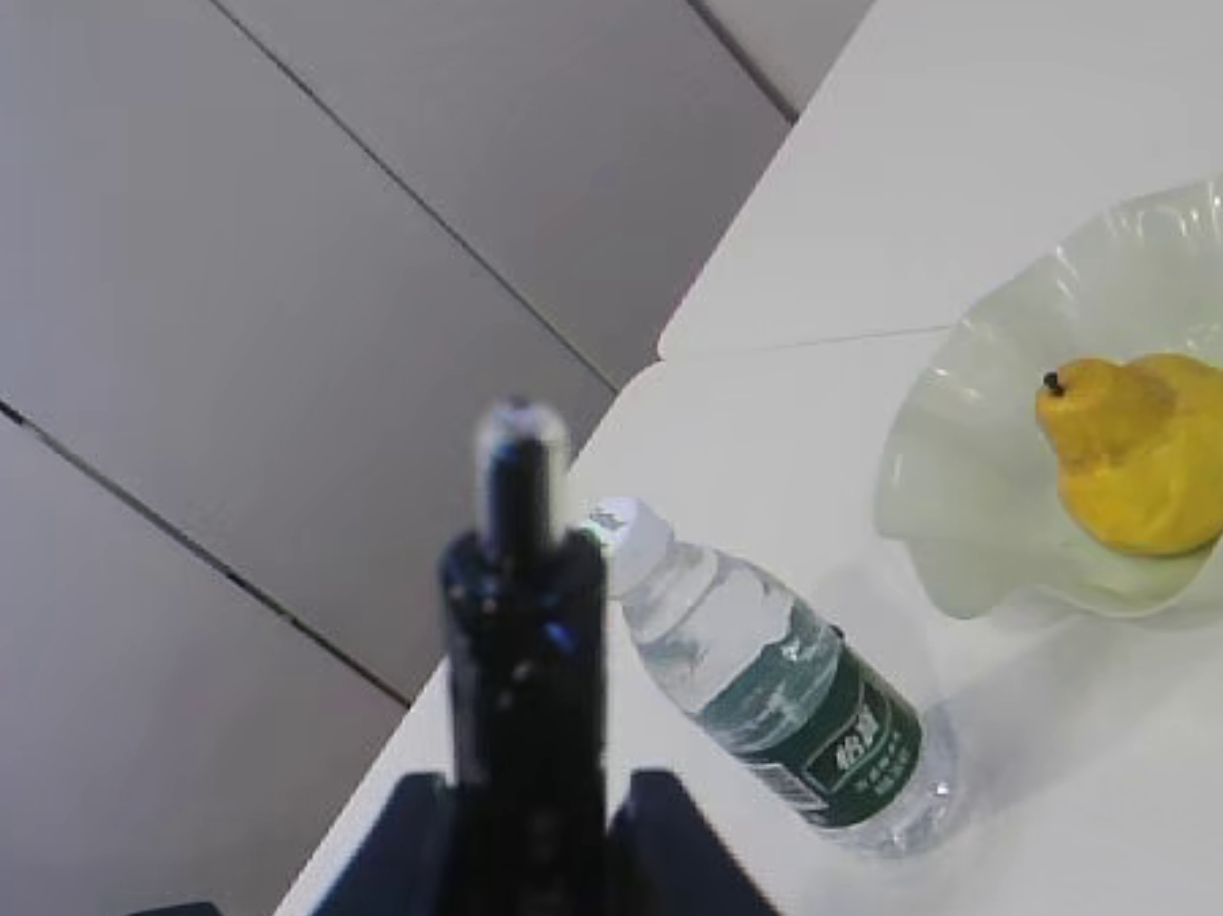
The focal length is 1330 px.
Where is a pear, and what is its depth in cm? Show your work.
Pixel: (1148, 449)
Opposite edges: (1150, 357), (1164, 558)
Apparent size = √((1164 − 1150)² + (558 − 357)²) = 201 px
True size ≈ 7.3 cm
Depth = focal length × true size ÷ apparent size = 1330 × 7.3 ÷ 201 = 48.3 cm
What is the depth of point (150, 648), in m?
1.12
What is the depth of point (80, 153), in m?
1.05
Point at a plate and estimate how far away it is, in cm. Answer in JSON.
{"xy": [944, 517], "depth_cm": 55.6}
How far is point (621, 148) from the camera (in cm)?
129.9
